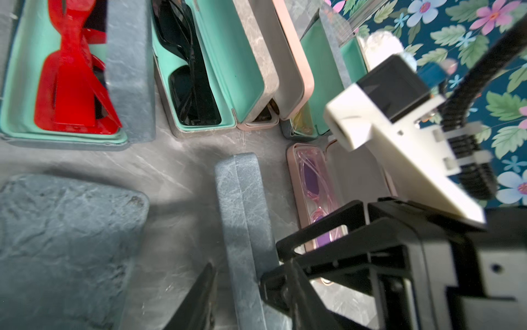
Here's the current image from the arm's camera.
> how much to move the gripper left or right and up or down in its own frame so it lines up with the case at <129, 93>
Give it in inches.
Go 2.4 inches left and 3.0 inches up.
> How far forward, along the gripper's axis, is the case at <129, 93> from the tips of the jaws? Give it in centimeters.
About 3.0 centimeters, forward only.
